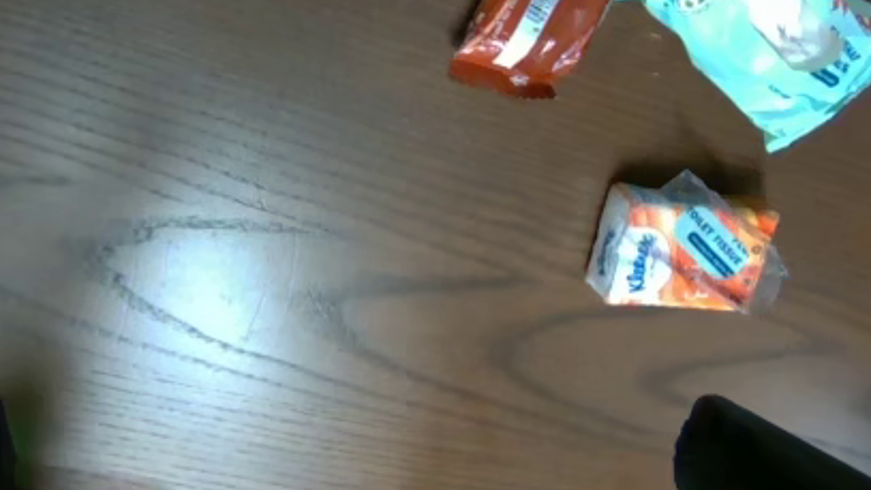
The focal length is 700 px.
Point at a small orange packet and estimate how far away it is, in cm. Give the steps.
Position in the image: (683, 253)
Opposite edges: (597, 235), (773, 245)
Apparent size = sqrt((773 - 597)^2 + (245 - 235)^2) = 176 px
Actual size: about 7.9 cm
Distance = focal length * actual size / apparent size = 700 * 7.9 / 176 = 31.4 cm
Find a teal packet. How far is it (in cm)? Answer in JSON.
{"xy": [792, 43], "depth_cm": 26.8}
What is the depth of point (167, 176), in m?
0.304
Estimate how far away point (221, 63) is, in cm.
28.7
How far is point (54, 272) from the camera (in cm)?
31.6
